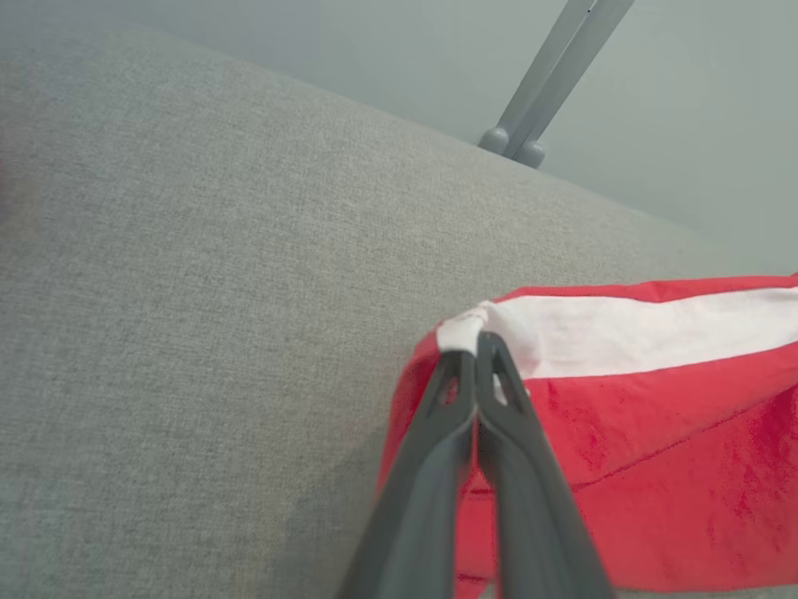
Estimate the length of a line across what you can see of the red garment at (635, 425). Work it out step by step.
Actual size ≈ 14.9 cm
Endpoints: (622, 286), (652, 590)
Apparent size = sqrt((652 - 622)^2 + (590 - 286)^2) = 305 px
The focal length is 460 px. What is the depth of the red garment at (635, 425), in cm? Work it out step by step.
Depth = focal length * actual size / apparent size = 460 * 14.9 / 305 = 22.5 cm
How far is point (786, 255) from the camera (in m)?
0.932
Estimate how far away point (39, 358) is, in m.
0.160
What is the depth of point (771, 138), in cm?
71.6
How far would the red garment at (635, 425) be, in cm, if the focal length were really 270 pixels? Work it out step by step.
Depth = focal length * actual size / apparent size = 270 * 14.9 / 305 = 13.2 cm
